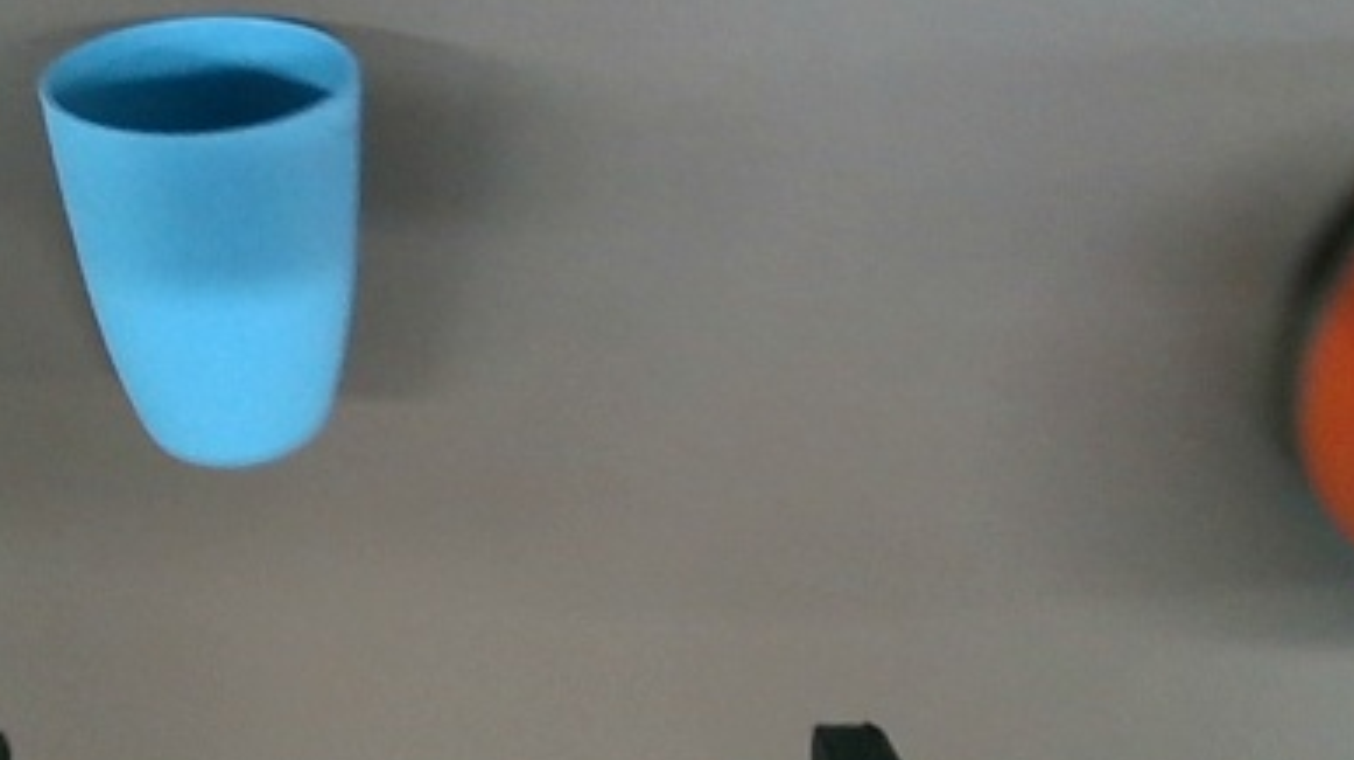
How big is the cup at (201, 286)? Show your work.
Actual size ≈ 12.0 cm
Endpoints: (201, 19), (201, 464)
Size in the image = 464 - 19 = 445 px
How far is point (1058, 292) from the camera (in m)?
0.40
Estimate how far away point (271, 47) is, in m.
0.36
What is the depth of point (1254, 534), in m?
0.43
